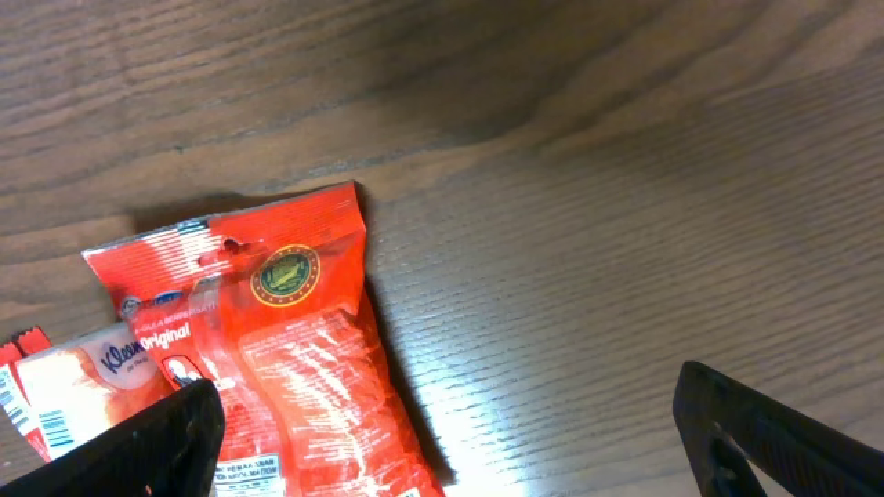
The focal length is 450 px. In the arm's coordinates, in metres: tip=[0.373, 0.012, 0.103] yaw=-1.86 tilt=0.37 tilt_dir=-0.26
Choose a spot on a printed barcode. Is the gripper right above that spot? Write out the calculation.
Printed barcode: at (53, 421)
Spot straight below the gripper: (442, 308)
Error right in the image ≈ -0.140 m
Error up in the image ≈ -0.032 m
Image right, in the arm's axes = (cos(yaw), sin(yaw)) = (cos(-1.86), sin(-1.86)) = (-0.285, -0.958)
Image up, in the arm's axes = (-sin(yaw), cos(yaw)) = (0.958, -0.285)
Move = error right × image right + error up × image up = -0.140 × (-0.285, -0.958) + (-0.032) × (0.958, -0.285) = (0.009, 0.143) m
Goal = tip + move = (0.373, 0.012) + (0.009, 0.143) = (0.382, 0.155) m
Distance to move = √(0.009² + 0.143²) = 0.143 m
Lined up (within 0.02 m)? 0.143 ≥ 0.02, so no
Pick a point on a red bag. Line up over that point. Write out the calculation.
Red bag: at (235, 285)
Spot straight below the gripper: (442, 308)
Error right in the image ≈ -0.084 m
Error up in the image ≈ 0.015 m
Image right, in the arm's axes = (cos(yaw), sin(yaw)) = (cos(-1.86), sin(-1.86)) = (-0.285, -0.958)
Image up, in the arm's axes = (-sin(yaw), cos(yaw)) = (0.958, -0.285)
Move = error right × image right + error up × image up = -0.084 × (-0.285, -0.958) + 0.015 × (0.958, -0.285) = (0.038, 0.076) m
Goal = tip + move = (0.373, 0.012) + (0.038, 0.076) = (0.411, 0.088) m
Distance to move = √(0.038² + 0.076²) = 0.085 m
Lined up already (within 0.02 m)? 0.085 ≥ 0.02, so no
